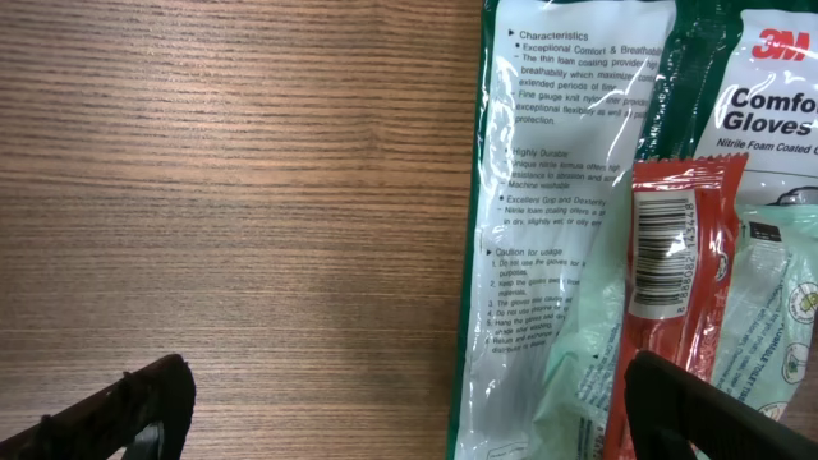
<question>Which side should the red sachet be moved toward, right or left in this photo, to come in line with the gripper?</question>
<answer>left</answer>
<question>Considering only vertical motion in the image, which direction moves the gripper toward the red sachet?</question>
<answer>up</answer>
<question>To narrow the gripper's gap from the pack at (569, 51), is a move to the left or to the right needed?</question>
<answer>right</answer>
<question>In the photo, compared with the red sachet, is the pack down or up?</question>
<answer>up</answer>
